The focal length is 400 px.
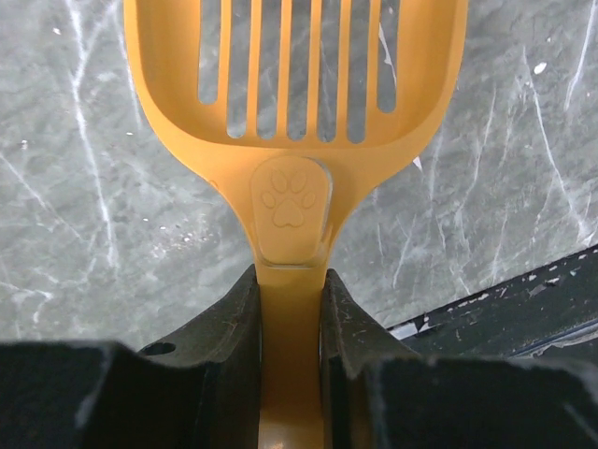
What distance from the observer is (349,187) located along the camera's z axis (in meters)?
0.119

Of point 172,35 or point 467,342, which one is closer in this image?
point 172,35

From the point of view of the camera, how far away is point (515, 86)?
23.3cm

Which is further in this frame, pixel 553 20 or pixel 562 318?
pixel 562 318

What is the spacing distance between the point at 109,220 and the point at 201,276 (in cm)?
6.3

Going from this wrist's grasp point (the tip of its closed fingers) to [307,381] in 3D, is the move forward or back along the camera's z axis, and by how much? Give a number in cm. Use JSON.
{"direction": "back", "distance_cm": 3.2}

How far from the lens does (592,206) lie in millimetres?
266

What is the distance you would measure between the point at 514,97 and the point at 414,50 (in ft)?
0.417

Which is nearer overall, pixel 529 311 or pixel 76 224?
pixel 76 224

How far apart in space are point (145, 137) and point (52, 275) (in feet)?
0.346

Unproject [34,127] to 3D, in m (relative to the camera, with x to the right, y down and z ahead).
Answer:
(-0.142, -0.052, 0.220)

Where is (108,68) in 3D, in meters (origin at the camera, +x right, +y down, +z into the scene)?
(-0.099, -0.081, 0.213)

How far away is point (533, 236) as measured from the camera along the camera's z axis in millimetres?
270

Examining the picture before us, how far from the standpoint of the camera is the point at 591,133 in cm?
24.7

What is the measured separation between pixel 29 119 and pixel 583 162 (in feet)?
1.086

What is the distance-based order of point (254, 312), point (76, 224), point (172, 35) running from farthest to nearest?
point (76, 224) > point (172, 35) > point (254, 312)

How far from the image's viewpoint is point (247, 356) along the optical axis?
0.099 metres

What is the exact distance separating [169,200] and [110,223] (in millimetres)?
38

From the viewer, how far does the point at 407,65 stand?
146 mm

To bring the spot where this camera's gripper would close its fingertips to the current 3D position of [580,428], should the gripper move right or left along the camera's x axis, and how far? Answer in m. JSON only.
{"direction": "right", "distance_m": 0.023}

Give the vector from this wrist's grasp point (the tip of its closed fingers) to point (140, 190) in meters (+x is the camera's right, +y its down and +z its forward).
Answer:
(-0.091, -0.038, 0.087)

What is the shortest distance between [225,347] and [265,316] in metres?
0.040

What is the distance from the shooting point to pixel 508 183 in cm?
25.5

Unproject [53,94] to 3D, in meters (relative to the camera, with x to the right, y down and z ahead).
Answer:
(-0.128, -0.068, 0.215)

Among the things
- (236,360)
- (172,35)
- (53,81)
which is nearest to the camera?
(236,360)

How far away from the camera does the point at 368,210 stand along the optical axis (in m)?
0.253

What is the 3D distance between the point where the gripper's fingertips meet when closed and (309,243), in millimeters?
40
